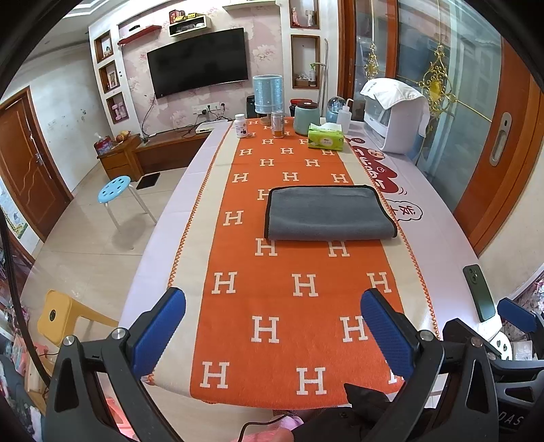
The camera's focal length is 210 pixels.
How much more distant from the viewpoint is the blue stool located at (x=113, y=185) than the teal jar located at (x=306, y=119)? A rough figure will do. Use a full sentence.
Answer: The extra depth of the blue stool located at (x=113, y=185) over the teal jar located at (x=306, y=119) is 48 centimetres.
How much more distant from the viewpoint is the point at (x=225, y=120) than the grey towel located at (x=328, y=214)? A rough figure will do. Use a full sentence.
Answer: The extra depth of the point at (x=225, y=120) over the grey towel located at (x=328, y=214) is 162 centimetres.
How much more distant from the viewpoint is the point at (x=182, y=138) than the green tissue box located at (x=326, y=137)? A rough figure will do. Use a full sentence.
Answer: The extra depth of the point at (x=182, y=138) over the green tissue box located at (x=326, y=137) is 123 centimetres.
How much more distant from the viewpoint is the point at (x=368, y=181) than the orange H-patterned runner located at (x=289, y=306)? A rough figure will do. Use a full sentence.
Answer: The extra depth of the point at (x=368, y=181) over the orange H-patterned runner located at (x=289, y=306) is 24 centimetres.
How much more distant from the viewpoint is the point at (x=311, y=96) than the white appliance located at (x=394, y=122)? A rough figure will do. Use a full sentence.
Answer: The extra depth of the point at (x=311, y=96) over the white appliance located at (x=394, y=122) is 127 centimetres.
